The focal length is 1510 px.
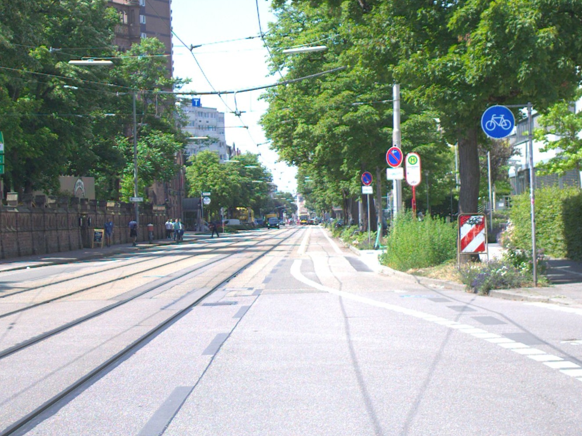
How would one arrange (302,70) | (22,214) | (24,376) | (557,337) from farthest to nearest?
(302,70)
(22,214)
(557,337)
(24,376)

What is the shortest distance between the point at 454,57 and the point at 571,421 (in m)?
20.6

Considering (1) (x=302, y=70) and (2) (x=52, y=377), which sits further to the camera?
(1) (x=302, y=70)

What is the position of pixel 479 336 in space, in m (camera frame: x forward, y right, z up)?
(17.86, 2.23, -1.40)

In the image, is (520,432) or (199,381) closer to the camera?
(520,432)

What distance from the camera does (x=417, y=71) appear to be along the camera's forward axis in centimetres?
2789

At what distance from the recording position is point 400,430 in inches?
406

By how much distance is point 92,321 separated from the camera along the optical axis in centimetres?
2334

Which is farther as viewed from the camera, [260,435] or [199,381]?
[199,381]

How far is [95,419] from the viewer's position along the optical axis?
37.7ft

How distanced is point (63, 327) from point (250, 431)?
1208 cm

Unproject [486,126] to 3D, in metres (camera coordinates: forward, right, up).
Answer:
(32.04, 4.14, 1.94)

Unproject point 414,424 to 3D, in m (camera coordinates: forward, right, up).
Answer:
(10.57, 0.87, -1.44)

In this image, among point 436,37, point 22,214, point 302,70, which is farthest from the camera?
point 302,70

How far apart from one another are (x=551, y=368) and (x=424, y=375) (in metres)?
1.29

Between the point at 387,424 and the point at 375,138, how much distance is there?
54763mm

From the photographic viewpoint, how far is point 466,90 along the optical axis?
27.6 meters

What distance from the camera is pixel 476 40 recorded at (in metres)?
27.3

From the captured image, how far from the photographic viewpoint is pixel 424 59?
90.5 feet

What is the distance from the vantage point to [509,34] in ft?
85.6

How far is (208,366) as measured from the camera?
1539 centimetres

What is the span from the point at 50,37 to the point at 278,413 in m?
61.5

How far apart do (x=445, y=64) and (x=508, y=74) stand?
62.5 inches
